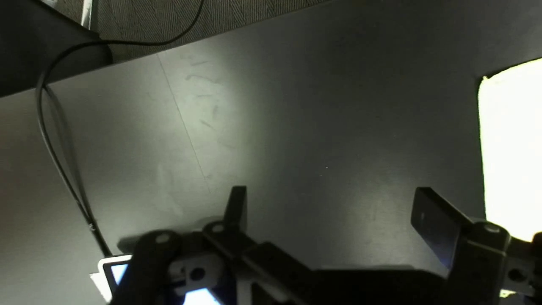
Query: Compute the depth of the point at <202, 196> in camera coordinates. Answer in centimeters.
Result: Roughly 54.4 centimeters from the viewpoint.
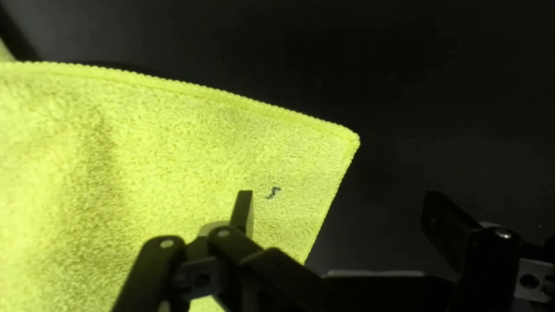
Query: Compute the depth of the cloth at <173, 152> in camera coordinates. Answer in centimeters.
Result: Roughly 16.2 centimeters from the viewpoint.
